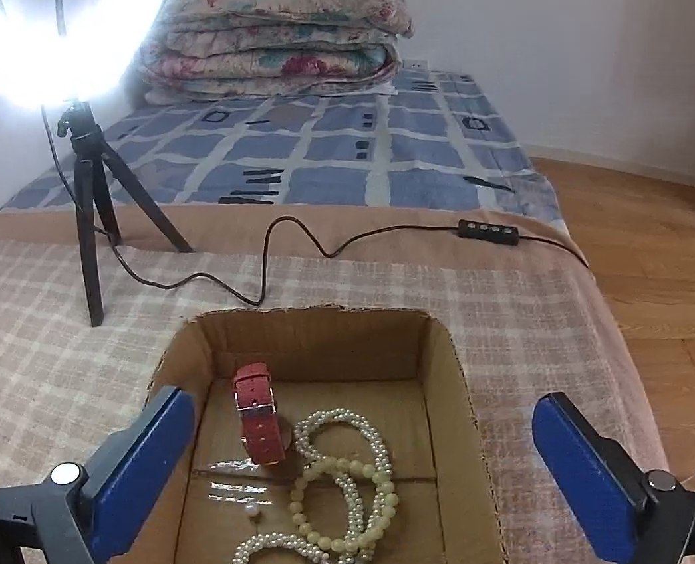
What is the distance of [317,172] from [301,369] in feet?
1.304

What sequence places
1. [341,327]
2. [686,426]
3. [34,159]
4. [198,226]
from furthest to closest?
[34,159], [686,426], [198,226], [341,327]

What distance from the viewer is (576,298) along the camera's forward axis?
1.123ft

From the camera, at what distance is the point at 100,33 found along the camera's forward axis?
217 mm

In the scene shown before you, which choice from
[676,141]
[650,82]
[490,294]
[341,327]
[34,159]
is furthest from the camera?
[676,141]

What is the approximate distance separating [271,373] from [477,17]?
1418 mm

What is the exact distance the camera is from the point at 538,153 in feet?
4.767

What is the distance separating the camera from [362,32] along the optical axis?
848 millimetres

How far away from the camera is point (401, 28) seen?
838mm

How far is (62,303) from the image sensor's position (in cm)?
35.8

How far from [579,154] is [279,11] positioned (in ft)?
4.173

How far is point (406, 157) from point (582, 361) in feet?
1.518

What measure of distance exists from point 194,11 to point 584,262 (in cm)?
101.3

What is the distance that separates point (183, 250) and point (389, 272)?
223mm

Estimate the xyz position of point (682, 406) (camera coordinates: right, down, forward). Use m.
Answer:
(0.664, 0.256, 0.585)

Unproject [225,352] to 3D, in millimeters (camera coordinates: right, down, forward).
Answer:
(-86, 50, 279)

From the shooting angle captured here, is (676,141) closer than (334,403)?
No

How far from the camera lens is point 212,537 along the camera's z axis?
7.78 inches

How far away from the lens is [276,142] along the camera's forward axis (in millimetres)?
719

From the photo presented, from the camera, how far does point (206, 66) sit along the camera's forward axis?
3.016 ft

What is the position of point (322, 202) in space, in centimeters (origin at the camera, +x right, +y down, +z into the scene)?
(-3.2, -10.3, 52.9)

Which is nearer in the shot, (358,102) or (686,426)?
(686,426)

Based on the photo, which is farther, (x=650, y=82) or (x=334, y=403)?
(x=650, y=82)
